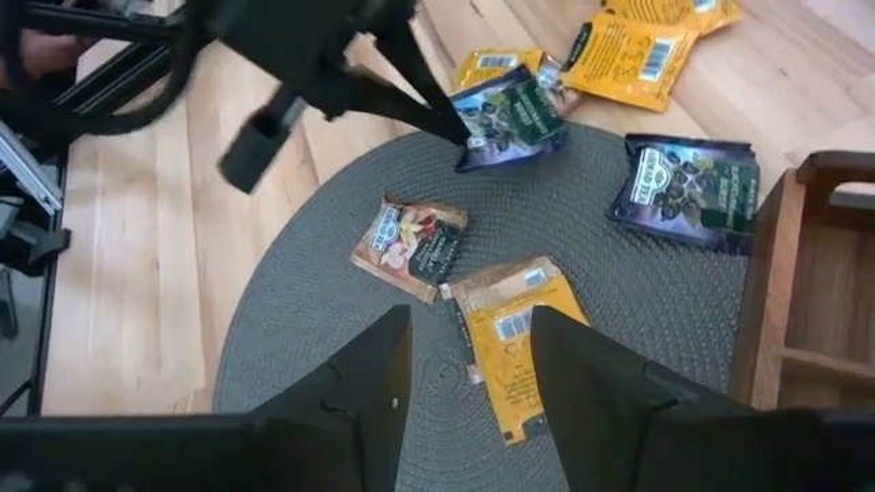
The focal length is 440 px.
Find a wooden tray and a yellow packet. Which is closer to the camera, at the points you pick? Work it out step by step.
Wooden tray: at (803, 361), depth ~ 17.0 cm
Yellow packet: at (630, 53), depth ~ 29.3 cm
Comparison: 17.0 < 29.3
Answer: wooden tray
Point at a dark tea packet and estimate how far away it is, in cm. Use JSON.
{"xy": [688, 196], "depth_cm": 24.0}
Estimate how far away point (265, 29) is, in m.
0.181
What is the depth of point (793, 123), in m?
0.248
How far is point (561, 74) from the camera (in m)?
0.309
